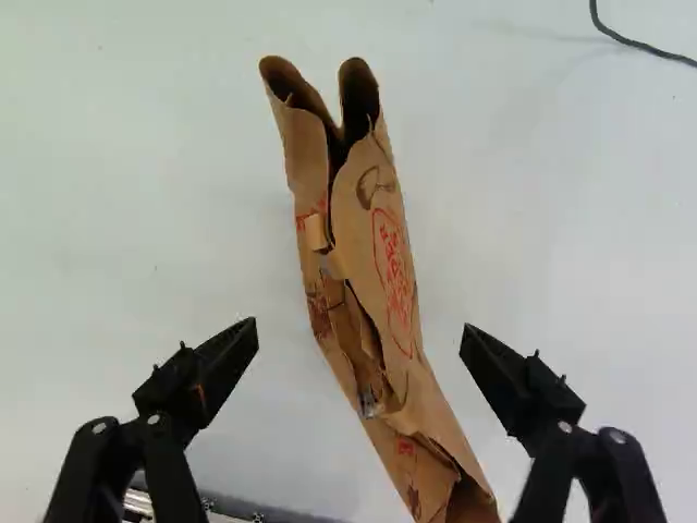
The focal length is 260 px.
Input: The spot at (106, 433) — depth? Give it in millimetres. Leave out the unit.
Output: 96
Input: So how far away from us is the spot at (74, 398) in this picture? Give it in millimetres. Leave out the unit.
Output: 467
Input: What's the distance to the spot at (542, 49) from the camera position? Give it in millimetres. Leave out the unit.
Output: 472
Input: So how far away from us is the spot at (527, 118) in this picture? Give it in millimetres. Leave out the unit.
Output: 487
